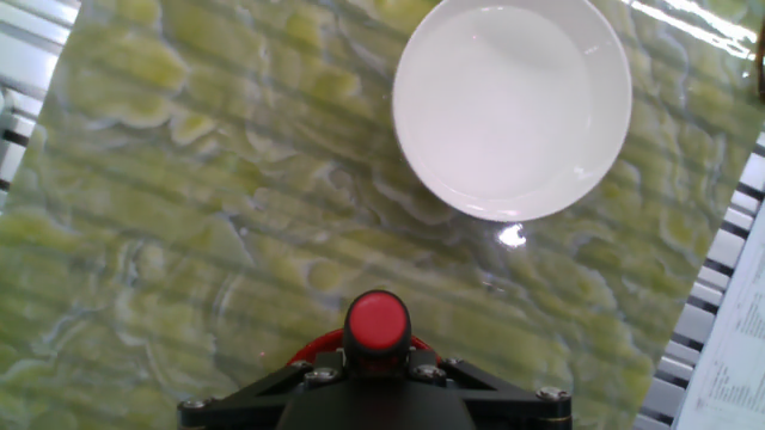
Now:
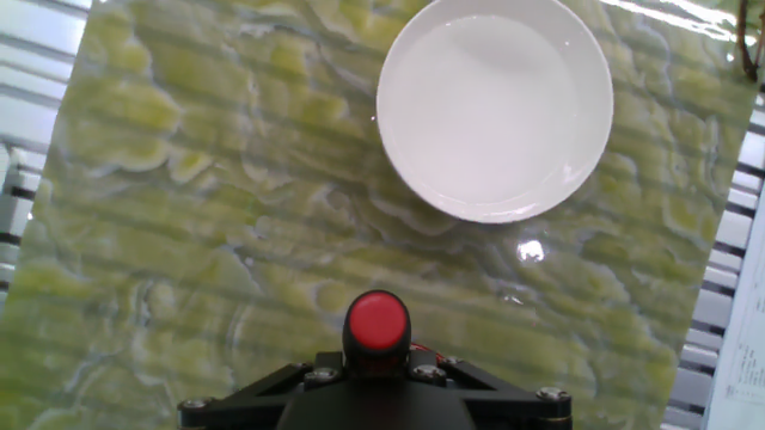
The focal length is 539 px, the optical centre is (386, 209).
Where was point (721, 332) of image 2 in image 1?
[699, 347]
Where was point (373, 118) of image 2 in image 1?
[385, 99]
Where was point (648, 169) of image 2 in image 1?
[651, 179]
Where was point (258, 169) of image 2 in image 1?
[262, 138]
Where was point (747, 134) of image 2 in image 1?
[752, 155]
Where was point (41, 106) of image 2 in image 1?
[41, 50]
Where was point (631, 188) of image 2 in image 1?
[632, 197]
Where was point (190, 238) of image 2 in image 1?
[185, 202]
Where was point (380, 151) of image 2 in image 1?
[390, 134]
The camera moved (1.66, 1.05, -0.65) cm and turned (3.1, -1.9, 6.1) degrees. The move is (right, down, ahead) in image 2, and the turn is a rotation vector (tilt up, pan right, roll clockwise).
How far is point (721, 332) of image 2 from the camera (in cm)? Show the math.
Match in image 1: (699, 347)
Lens distortion: small
Without the rotation = (699, 347) rotated by (-3.1, 1.9, -6.1) degrees = (743, 345)
Parallax in x = 743 - 721 = 22 px
Pixels from centre = 743 - 386 = 357 px
Depth = (focal length * move right - pixels from centre * move ahead) / parallax = (539 * 1.66 - 357 * (-0.65)) / 22 = (894.74 - (-232.05)) / 22 = 1126.79 / 22 = 51.2 cm
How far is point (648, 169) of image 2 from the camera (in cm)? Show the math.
Match in image 1: (651, 179)
Lens distortion: small
Without the rotation = (651, 179) rotated by (-3.1, 1.9, -6.1) degrees = (669, 179)
Parallax in x = 669 - 648 = 21 px
Pixels from centre = 669 - 386 = 283 px
Depth = (focal length * move right - pixels from centre * move ahead) / parallax = (539 * 1.66 - 283 * (-0.65)) / 21 = (894.74 - (-183.95)) / 21 = 1078.69 / 21 = 51.4 cm
